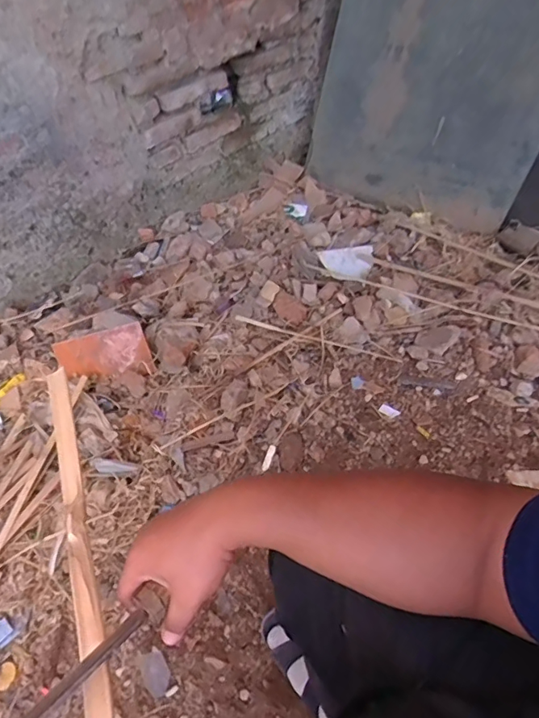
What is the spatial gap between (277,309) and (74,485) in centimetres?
78.7

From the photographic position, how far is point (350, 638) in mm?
421

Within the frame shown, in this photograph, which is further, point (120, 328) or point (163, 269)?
point (163, 269)

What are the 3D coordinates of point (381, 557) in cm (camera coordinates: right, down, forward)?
(8.6, 15.3, 36.8)

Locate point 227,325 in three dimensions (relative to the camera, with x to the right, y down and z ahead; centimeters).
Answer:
(-10.4, -8.4, 120.2)

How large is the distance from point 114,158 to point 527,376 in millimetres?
1164

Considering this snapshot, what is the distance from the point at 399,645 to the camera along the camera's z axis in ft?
1.341

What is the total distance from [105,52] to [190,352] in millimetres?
761

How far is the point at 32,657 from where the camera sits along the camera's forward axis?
0.775 m

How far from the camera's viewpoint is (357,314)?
121.1cm

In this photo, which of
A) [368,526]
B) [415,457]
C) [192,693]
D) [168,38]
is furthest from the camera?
[168,38]

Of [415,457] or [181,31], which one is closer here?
[415,457]

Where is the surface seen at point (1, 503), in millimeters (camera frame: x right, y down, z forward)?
(-496, 266, 887)

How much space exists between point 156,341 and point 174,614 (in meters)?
0.775

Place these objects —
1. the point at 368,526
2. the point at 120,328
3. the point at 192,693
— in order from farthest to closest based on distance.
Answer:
the point at 120,328 → the point at 192,693 → the point at 368,526

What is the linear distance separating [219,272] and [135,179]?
0.356 meters

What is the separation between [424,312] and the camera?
3.890ft

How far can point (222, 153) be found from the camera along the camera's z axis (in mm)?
1529

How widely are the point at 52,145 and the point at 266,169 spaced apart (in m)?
0.708

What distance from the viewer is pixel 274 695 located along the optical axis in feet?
2.372

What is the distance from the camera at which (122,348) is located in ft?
3.555

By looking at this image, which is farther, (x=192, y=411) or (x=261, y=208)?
(x=261, y=208)

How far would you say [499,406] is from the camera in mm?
1032
